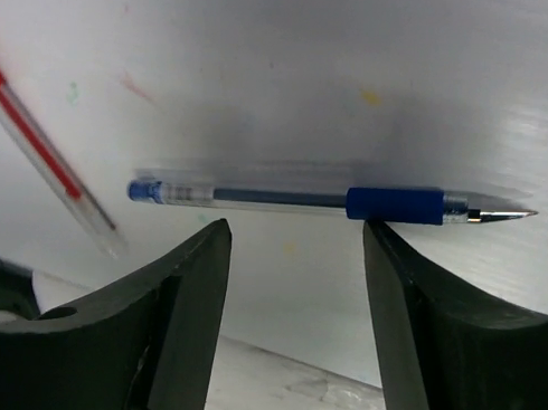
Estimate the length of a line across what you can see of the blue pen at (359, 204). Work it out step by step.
Actual size ~ 13.9 cm
Opposite edges: (128, 196), (531, 210)
Apparent size = sqrt((531 - 128)**2 + (210 - 196)**2) = 403 px
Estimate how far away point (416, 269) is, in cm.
9.7
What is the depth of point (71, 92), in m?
0.15
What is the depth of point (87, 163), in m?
0.17
